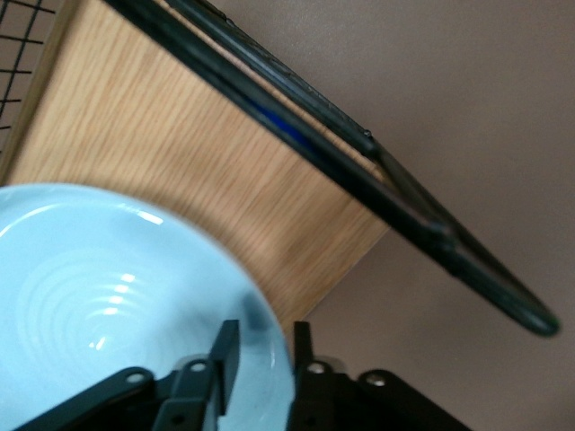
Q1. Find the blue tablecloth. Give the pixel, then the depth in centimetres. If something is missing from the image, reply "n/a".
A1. n/a

Q2. what depth is the spot at pixel (213, 244) at
Reply in plain English.
A2. It's 14.7 centimetres away.

Q3. Locate a pale blue plate and estimate the distance from the camera (centimetres). If something is missing from the image, reply "n/a".
A3. (109, 270), 15.5 centimetres

